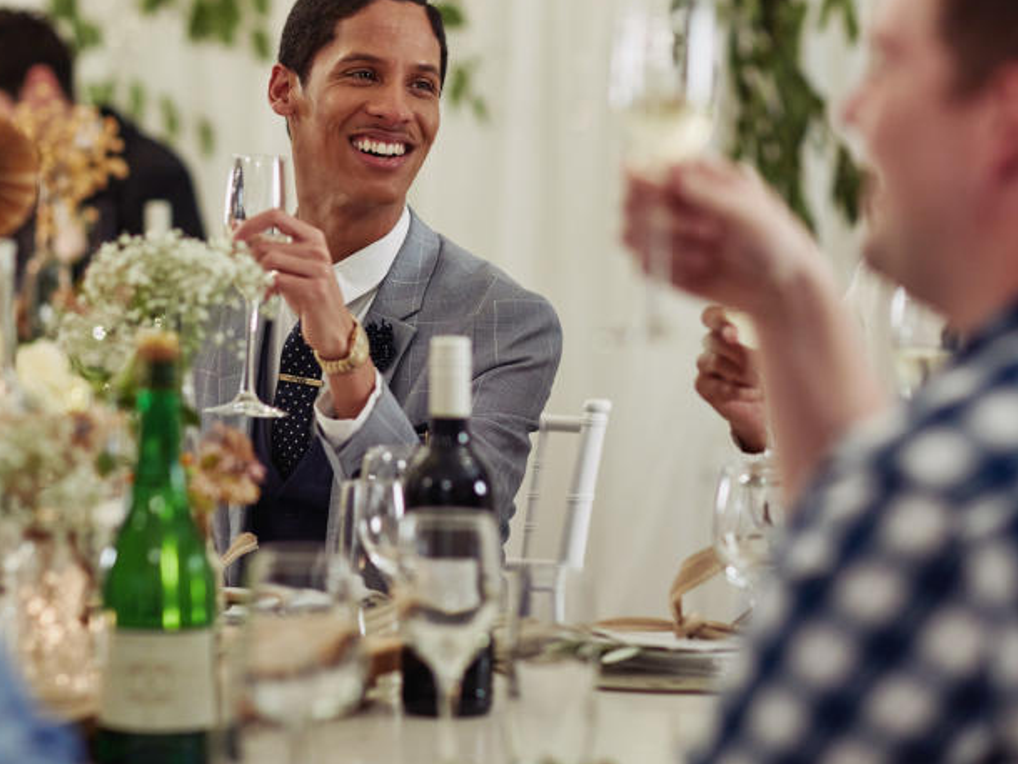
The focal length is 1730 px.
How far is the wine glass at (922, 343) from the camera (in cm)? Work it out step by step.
Opposite edges: (896, 289), (911, 395)
Real span ≈ 12.4 cm
Span in the image = √((911 − 896)² + (395 − 289)²) = 107 px
Depth = focal length × real span / span in the image = 1730 × 12.4 / 107 = 200.5 cm
